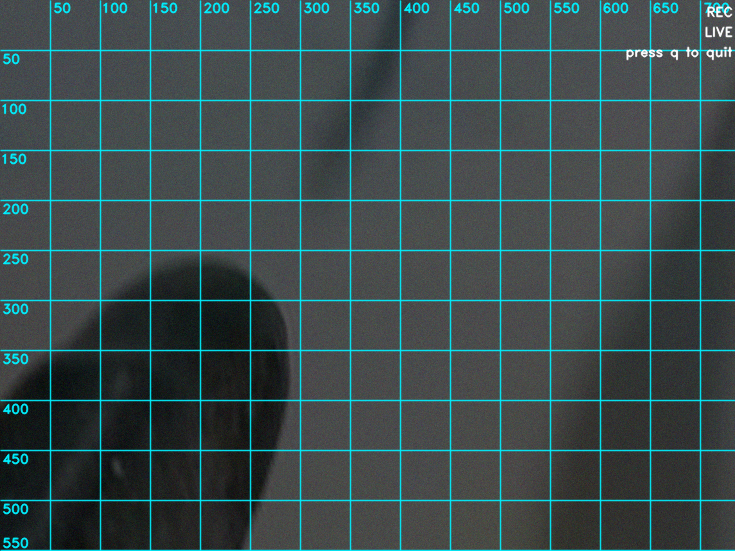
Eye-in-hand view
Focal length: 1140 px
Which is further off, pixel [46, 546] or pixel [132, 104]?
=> pixel [132, 104]
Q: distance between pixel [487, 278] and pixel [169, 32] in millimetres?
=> 56 millimeters
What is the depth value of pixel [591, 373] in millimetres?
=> 178 millimeters
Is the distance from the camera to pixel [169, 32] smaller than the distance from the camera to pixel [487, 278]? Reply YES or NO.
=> YES
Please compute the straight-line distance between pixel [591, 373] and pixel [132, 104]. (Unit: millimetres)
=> 80 millimeters
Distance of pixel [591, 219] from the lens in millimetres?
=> 171 millimeters
